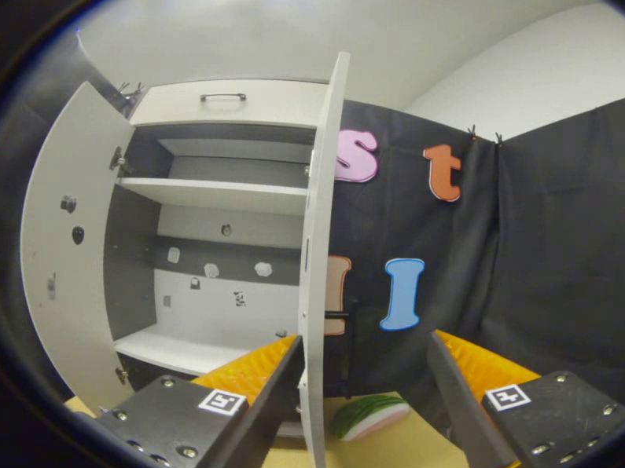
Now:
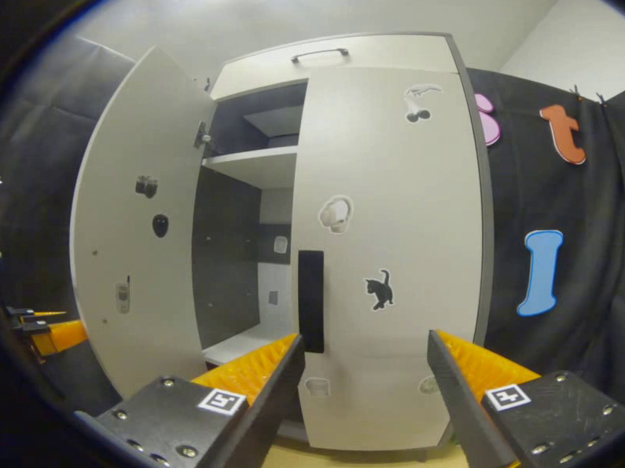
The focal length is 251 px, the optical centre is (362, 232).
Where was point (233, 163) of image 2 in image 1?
[144, 185]
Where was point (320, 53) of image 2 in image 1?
[223, 96]
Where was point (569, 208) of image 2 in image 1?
[435, 240]
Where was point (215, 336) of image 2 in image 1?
[121, 331]
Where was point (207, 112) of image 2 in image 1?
[126, 135]
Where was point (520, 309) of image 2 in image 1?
[383, 325]
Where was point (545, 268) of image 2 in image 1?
[406, 291]
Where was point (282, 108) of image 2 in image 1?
[189, 138]
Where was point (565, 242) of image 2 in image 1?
[427, 269]
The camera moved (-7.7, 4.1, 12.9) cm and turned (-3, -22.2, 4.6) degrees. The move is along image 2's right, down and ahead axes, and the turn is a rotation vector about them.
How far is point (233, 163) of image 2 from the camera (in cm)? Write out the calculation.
In image 1: (144, 185)
Lens distortion: too large to triangulate
Depth ≈ 44.4 cm
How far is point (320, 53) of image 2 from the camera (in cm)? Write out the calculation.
In image 1: (223, 96)
Lens distortion: too large to triangulate
Depth ≈ 38.6 cm
